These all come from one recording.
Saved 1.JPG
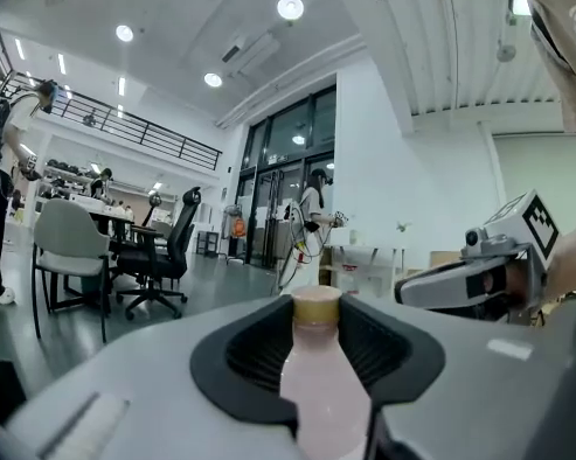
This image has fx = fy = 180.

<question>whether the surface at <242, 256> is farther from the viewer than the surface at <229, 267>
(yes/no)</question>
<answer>yes</answer>
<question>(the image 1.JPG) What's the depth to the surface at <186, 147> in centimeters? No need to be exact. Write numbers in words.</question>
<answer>five hundred twenty-eight centimetres</answer>
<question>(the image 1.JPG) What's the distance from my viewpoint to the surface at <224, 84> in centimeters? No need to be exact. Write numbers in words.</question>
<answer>four hundred fifty-six centimetres</answer>
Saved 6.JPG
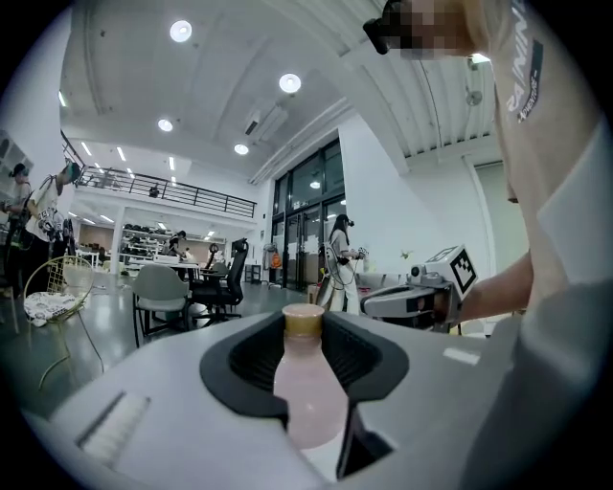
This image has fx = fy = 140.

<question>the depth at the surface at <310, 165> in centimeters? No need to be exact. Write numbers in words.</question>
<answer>four hundred seventy-four centimetres</answer>
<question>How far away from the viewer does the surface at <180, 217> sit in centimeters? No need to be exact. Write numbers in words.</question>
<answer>four hundred thirty-nine centimetres</answer>
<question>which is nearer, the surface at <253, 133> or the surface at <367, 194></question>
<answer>the surface at <367, 194></answer>
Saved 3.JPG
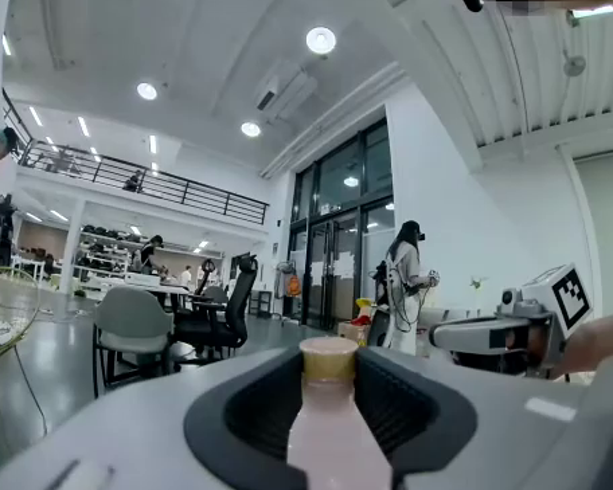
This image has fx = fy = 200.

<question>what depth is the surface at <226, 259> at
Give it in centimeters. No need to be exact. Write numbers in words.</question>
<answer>seven hundred seventy-five centimetres</answer>
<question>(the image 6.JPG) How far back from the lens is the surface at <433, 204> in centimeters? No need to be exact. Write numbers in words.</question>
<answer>one hundred eighty-four centimetres</answer>
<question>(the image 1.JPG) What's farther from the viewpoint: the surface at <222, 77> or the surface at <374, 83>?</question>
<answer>the surface at <222, 77></answer>
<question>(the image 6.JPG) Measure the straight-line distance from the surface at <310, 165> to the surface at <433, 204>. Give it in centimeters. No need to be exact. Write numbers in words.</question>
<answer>four hundred four centimetres</answer>
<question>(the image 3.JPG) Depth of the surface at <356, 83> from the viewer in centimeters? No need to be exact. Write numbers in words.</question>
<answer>three hundred ninety-eight centimetres</answer>
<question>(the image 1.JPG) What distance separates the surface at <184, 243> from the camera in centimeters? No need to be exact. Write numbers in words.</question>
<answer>one hundred sixty centimetres</answer>
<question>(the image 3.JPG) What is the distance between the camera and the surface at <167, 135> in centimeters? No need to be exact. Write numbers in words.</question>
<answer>five hundred thirty-three centimetres</answer>
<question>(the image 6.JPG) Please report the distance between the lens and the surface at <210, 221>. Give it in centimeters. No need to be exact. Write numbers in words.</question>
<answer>five hundred six centimetres</answer>
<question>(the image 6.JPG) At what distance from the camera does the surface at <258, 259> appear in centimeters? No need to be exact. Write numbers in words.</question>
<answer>five hundred seventy centimetres</answer>
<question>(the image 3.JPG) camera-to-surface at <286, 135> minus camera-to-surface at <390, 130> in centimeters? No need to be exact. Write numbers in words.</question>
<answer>two hundred fifty-eight centimetres</answer>
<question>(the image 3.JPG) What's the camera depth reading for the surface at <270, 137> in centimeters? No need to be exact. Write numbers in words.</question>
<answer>five hundred ninety-seven centimetres</answer>
